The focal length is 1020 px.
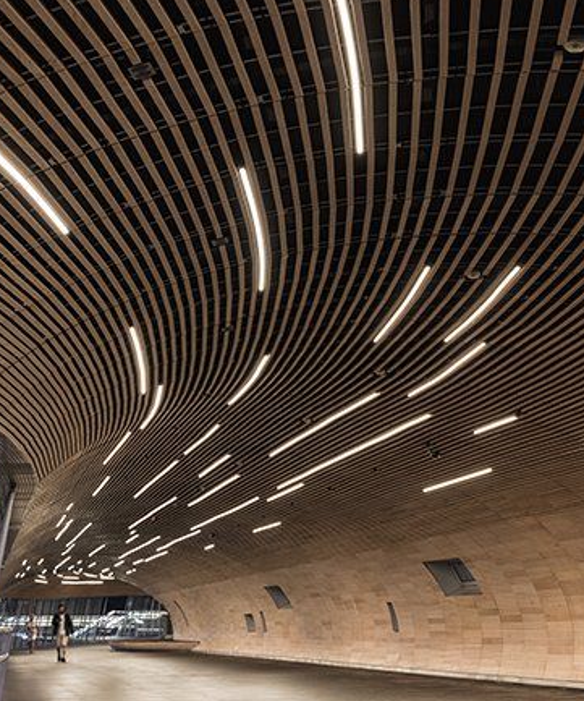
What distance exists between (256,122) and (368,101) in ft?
2.80

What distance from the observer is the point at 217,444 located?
2124 centimetres

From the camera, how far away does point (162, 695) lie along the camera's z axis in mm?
19134

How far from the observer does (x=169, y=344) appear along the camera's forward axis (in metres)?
13.1

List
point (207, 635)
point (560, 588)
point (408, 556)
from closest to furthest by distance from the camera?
1. point (560, 588)
2. point (408, 556)
3. point (207, 635)

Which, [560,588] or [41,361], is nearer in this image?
[41,361]

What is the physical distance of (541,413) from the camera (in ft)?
57.0

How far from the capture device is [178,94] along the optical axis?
7.27 metres

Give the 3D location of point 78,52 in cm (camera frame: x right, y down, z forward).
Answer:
(-136, -190, 659)

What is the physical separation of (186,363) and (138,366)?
80cm

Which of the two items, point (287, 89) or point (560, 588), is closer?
point (287, 89)

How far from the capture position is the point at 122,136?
7719 millimetres

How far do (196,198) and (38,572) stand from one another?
58580 mm

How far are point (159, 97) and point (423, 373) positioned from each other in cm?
909

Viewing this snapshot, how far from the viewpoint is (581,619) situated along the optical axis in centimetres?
2337

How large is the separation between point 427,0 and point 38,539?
3139 cm

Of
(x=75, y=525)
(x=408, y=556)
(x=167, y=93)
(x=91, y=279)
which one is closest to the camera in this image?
(x=167, y=93)

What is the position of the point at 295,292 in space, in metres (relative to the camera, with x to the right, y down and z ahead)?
(0.04, -0.67, 11.86)

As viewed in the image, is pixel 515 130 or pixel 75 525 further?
pixel 75 525

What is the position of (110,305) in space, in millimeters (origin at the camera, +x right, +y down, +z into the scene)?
(-1937, -484, 10924)

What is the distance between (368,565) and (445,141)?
24402mm

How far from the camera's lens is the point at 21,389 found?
1214 cm

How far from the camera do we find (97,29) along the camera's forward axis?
21.3 feet
